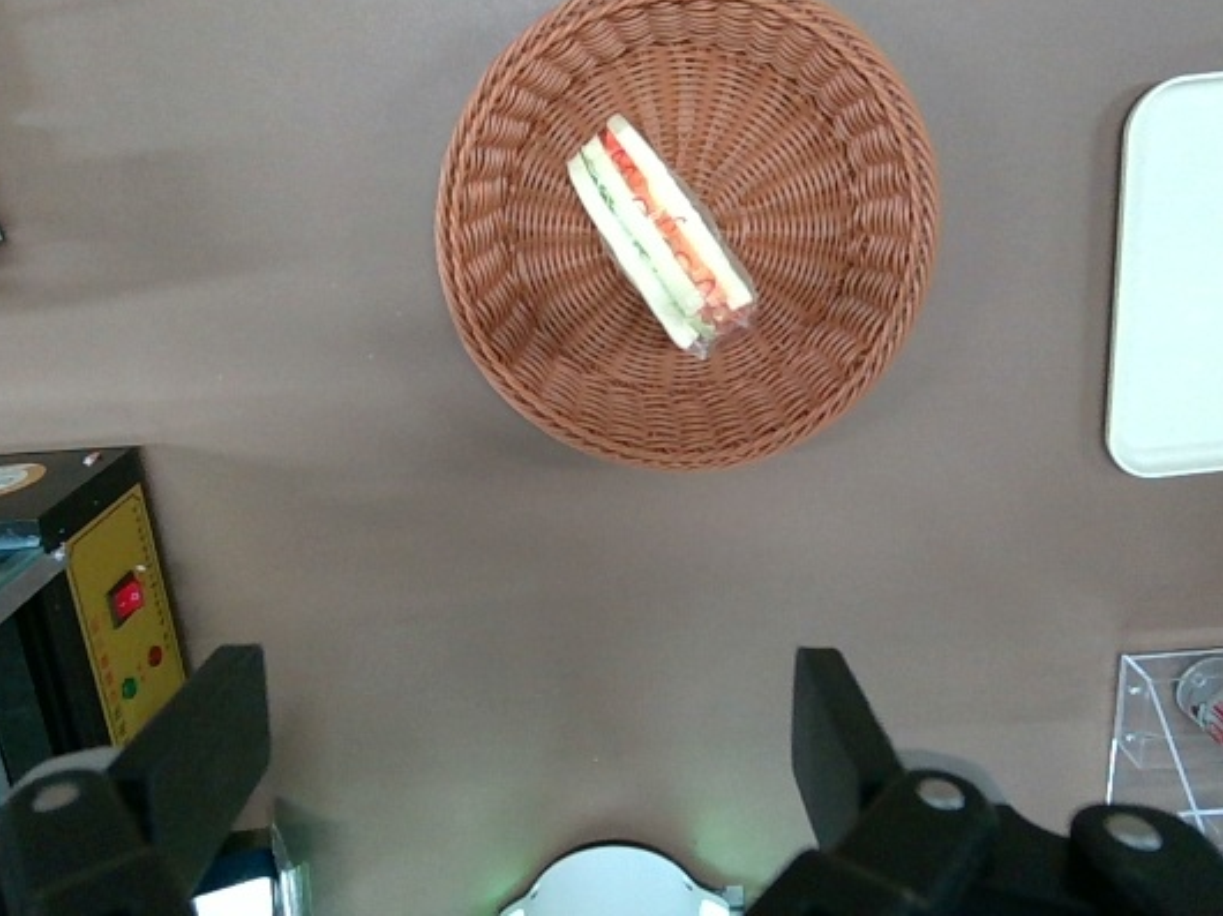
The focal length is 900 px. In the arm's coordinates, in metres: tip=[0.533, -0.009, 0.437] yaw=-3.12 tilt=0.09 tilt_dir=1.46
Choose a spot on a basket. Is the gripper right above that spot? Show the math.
Basket: at (531, 365)
Spot straight below the gripper: (588, 288)
Gap right in the picture ≈ -0.036 m
Gap up in the picture ≈ -0.045 m
Picture right, in the arm's axes = (cos(yaw), sin(yaw)) = (cos(-3.12), sin(-3.12)) = (-1.000, -0.022)
Picture up, in the arm's axes = (-sin(yaw), cos(yaw)) = (0.022, -1.000)
Move = gap right × picture right + gap up × picture up = -0.036 × (-1.000, -0.022) + (-0.045) × (0.022, -1.000) = (0.035, 0.046) m
New position = tip + move = (0.533, -0.009) + (0.035, 0.046) = (0.568, 0.037) m
Length of the move = √(0.035² + 0.046²) = 0.058 m
Lined up (within 0.02 m)? 0.058 ≥ 0.02, so no
